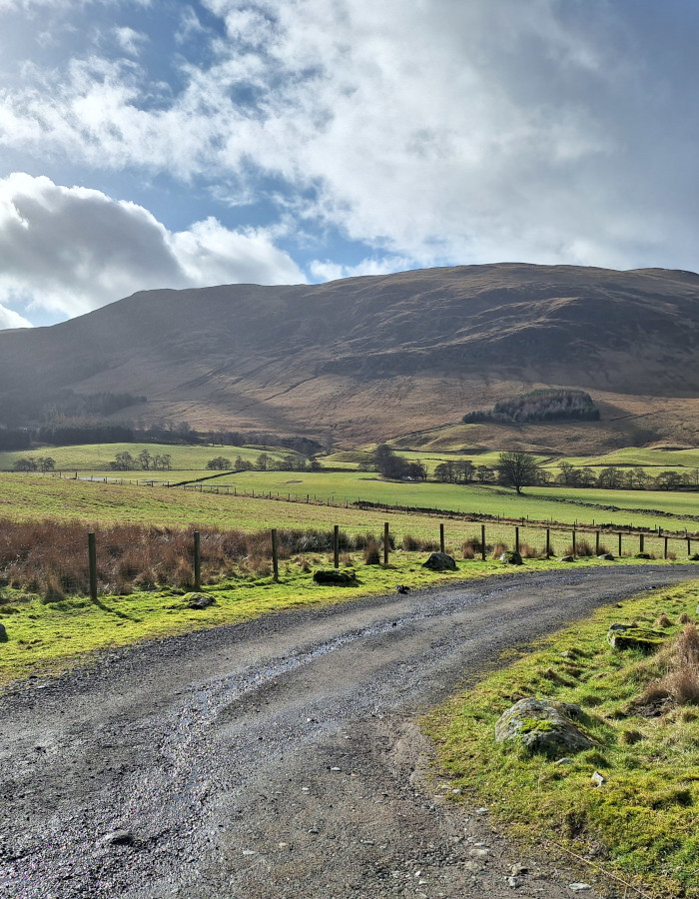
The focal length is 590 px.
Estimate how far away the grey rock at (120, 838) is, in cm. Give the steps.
Edges: (102, 837), (134, 837)
True span ~ 30.3 cm
Span in the image = 134 - 102 = 32 px
Distance = focal length * true span / span in the image = 590 * 30.3 / 32 = 558.7 cm
